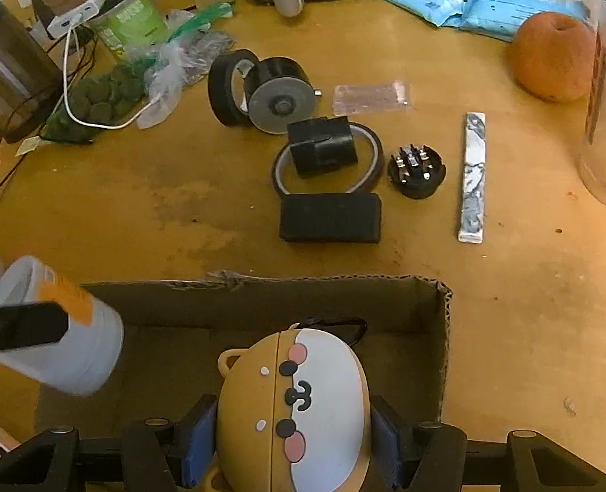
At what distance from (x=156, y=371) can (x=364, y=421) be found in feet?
0.716

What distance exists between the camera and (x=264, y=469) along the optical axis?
0.348ft

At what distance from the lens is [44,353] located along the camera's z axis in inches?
6.46

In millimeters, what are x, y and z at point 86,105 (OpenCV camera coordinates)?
(-262, -181, 470)

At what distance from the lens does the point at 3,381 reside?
341 mm

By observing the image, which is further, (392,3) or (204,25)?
(204,25)

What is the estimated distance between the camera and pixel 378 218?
0.941ft

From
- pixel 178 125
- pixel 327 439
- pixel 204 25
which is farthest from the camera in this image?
pixel 204 25

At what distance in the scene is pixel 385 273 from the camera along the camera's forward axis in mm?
282

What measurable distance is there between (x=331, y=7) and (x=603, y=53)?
379mm

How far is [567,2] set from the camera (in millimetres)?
323

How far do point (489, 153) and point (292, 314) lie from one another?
19.6 cm

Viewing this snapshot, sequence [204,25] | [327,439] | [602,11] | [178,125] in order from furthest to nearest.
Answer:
1. [204,25]
2. [178,125]
3. [602,11]
4. [327,439]

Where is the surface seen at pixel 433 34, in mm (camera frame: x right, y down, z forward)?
(135, -225, 405)

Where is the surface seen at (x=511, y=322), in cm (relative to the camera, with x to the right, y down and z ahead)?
(12.7, 4.3, 24.0)

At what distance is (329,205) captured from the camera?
0.974 feet

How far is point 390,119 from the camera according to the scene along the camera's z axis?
0.354 meters

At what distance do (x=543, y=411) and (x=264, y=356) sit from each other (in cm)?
17.9

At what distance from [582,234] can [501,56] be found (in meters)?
0.206

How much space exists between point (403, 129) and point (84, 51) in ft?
2.099

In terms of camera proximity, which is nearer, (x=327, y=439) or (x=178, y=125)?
(x=327, y=439)

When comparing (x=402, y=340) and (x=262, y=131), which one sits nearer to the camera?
(x=402, y=340)

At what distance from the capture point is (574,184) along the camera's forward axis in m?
0.273
